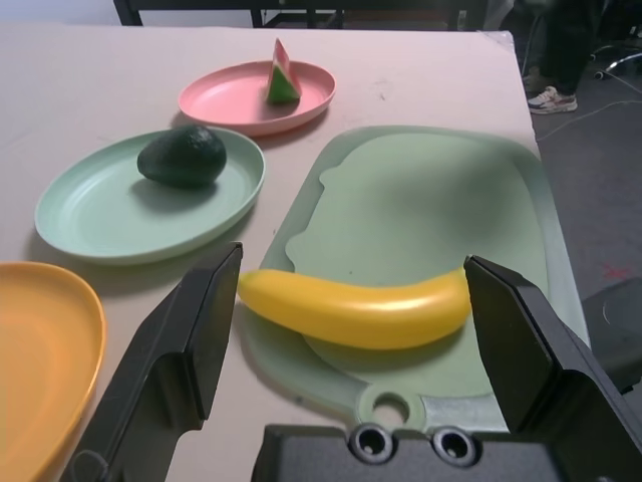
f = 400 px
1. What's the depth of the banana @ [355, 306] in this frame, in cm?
21.4cm or so.
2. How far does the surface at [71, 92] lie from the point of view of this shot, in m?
The depth is 0.586m.
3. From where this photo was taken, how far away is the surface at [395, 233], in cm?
Depth: 30.5cm.
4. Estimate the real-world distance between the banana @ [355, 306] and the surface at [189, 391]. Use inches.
My estimate is 5.4in.
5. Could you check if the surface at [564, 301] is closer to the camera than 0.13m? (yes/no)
no
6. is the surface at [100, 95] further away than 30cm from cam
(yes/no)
yes
